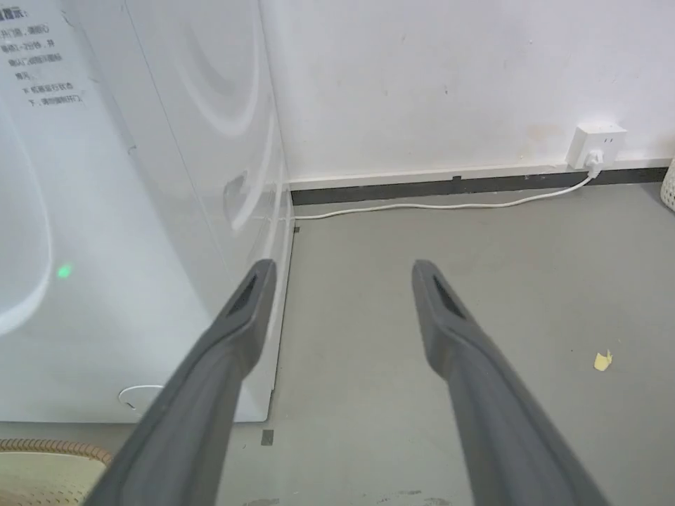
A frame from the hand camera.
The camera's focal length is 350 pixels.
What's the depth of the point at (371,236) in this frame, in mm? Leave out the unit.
762
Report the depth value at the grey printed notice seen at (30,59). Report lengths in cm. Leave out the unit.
16.2
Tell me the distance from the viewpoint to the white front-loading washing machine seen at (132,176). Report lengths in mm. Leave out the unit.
206
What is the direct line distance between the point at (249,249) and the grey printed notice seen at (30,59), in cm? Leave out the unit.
28.3
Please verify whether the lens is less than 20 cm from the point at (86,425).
no
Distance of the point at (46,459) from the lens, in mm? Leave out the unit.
340
